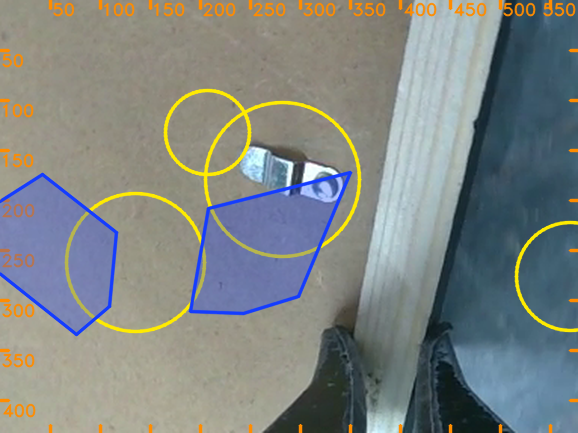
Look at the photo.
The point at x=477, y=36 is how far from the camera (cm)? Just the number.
11.3
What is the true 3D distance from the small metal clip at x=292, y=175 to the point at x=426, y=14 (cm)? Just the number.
4.1
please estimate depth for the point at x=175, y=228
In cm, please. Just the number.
15.5
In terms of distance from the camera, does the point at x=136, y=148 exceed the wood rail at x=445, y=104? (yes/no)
yes
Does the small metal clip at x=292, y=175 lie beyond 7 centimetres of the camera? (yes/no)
yes
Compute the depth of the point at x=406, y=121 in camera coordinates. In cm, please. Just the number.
12.7
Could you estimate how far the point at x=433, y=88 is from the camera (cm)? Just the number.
12.1
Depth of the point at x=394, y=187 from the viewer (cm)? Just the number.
13.1
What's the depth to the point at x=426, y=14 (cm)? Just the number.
12.1
